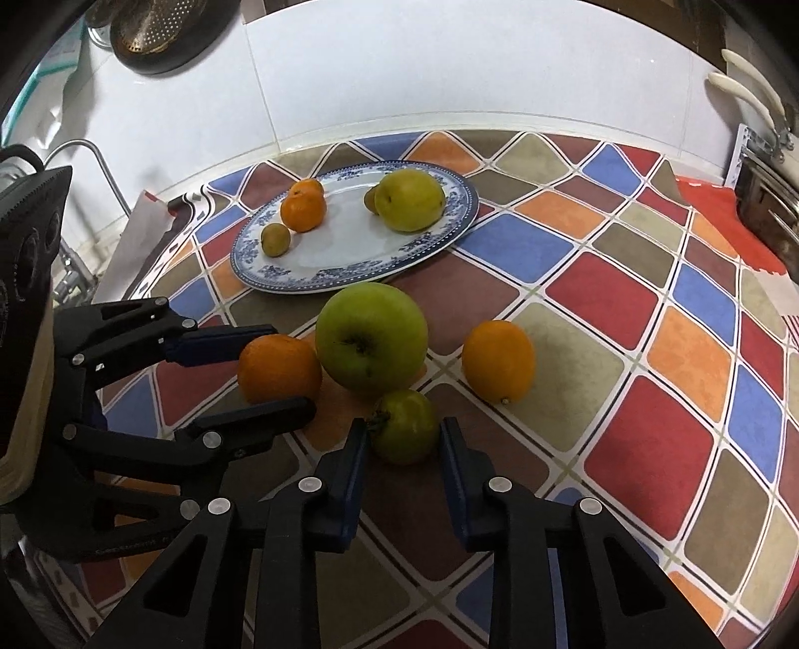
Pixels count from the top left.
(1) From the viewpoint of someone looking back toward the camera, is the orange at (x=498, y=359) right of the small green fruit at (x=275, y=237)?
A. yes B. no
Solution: B.
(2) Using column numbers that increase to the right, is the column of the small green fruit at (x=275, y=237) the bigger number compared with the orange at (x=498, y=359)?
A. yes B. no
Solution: B.
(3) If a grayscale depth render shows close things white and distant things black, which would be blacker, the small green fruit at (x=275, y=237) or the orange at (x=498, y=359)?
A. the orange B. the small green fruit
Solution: B.
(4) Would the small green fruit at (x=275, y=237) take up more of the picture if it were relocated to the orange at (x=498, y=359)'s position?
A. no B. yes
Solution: B.
